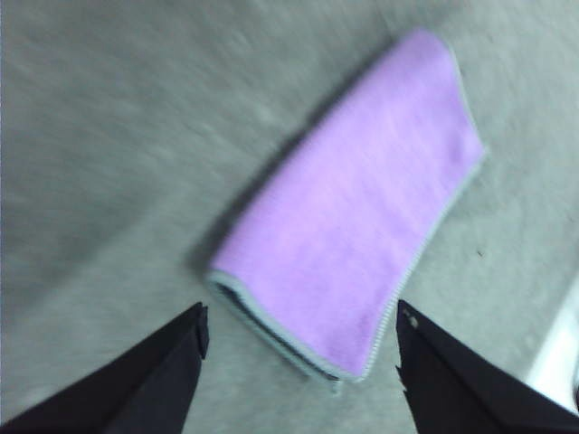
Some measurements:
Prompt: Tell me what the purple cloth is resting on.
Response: A dark grey surface

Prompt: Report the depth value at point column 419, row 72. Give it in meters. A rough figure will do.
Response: Its depth is about 0.30 metres.

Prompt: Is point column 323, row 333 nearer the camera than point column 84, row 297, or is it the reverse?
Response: Closer: point column 84, row 297

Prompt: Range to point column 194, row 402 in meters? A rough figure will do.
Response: I'd say 0.23 metres.

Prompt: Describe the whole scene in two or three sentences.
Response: The view looks down on a dark grey surface with a purple cloth edged in grey lying at an angle on it. Two black gripper fingers reach in from the bottom of the view. Part of something white and blurry shows at the right edge.

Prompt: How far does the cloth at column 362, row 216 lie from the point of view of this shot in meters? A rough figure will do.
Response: It's about 0.28 metres away.

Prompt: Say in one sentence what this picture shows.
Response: A folded purple cloth with grey edging lies on a dark grey surface in front of two black gripper fingers.

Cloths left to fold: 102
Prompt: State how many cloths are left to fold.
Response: 102 cloths

